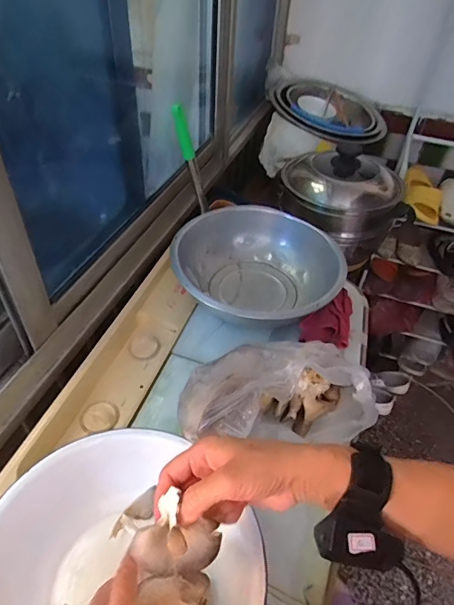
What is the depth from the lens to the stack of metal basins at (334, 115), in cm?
133.0
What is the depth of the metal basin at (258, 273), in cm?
83.7
